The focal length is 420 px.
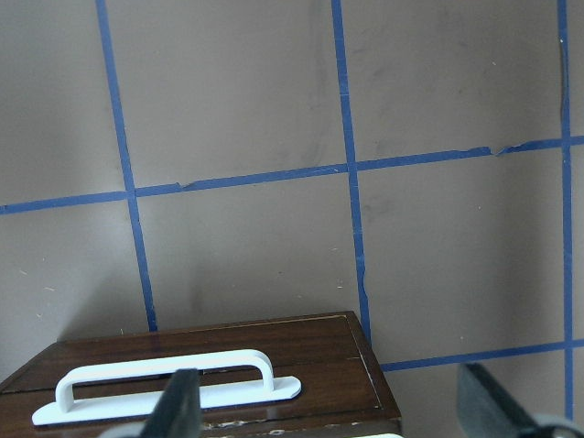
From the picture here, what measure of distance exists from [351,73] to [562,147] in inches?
9.73

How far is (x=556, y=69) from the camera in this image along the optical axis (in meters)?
0.45

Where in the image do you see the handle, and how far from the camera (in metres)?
(164, 366), 0.327 metres

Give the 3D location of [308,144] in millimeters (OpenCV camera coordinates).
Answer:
(18, -81, 459)

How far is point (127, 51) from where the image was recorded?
44.4 centimetres

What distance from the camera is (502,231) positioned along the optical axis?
476 millimetres

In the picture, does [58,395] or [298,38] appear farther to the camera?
[298,38]

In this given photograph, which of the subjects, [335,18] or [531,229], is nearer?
[335,18]

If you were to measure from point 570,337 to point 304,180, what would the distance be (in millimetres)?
367

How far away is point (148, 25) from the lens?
440mm

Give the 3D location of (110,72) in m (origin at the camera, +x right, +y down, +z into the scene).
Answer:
(-0.192, -0.154, 0.447)

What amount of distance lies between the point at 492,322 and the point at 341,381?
24.9 cm

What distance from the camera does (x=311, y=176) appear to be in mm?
465

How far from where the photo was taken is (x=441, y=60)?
1.466 feet

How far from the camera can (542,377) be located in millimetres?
503

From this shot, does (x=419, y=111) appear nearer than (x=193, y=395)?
No

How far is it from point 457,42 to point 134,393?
0.46 meters

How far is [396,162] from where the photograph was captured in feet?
1.52
